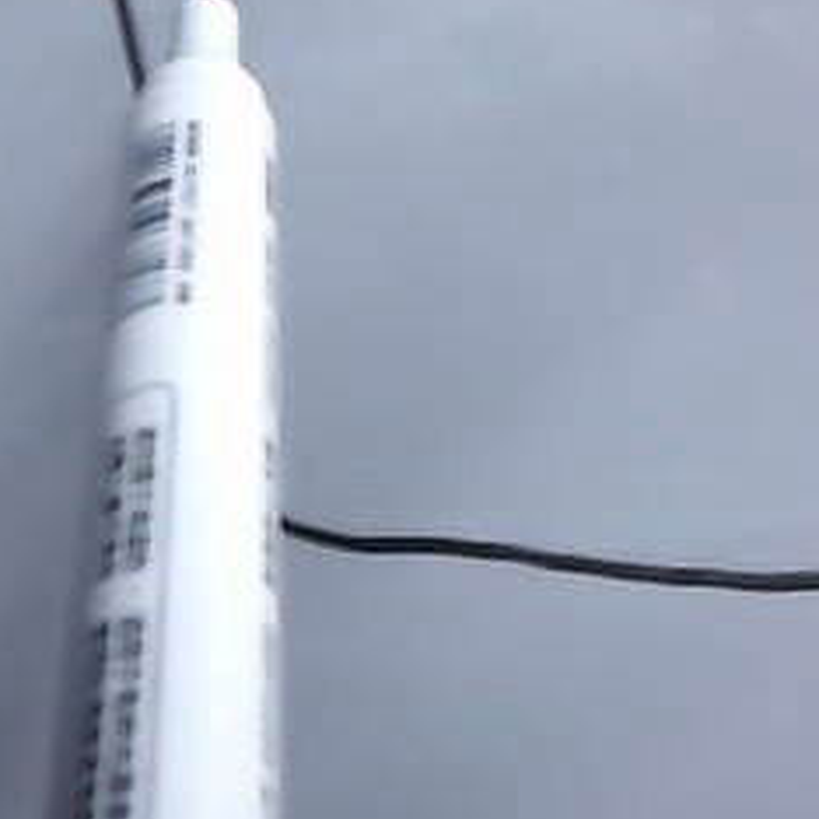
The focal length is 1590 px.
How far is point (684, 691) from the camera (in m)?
0.193
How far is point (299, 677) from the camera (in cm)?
20.7
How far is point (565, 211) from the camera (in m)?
0.174
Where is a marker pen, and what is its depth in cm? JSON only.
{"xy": [166, 782], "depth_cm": 9.5}
